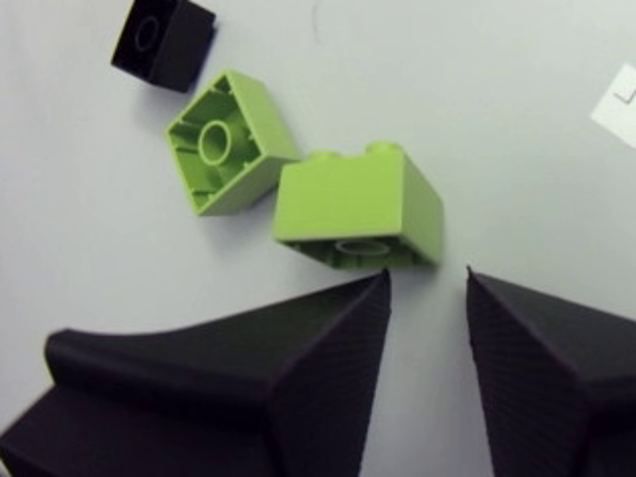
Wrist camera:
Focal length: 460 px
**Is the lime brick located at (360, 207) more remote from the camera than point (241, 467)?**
yep

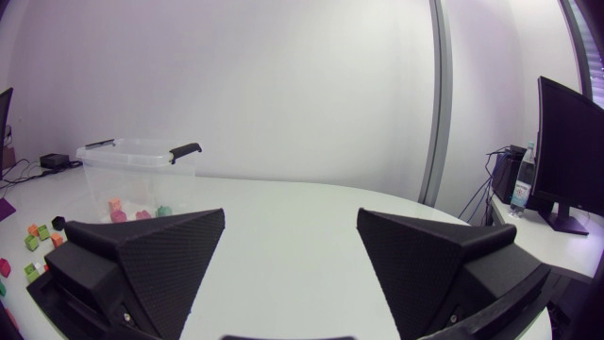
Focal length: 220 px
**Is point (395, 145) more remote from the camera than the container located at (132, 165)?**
yep

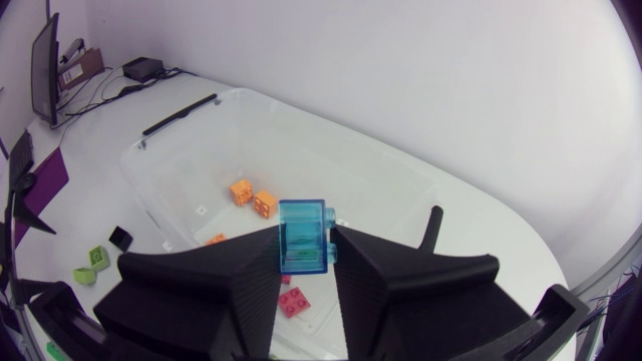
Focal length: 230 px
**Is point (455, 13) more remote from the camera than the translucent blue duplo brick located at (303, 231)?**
yep

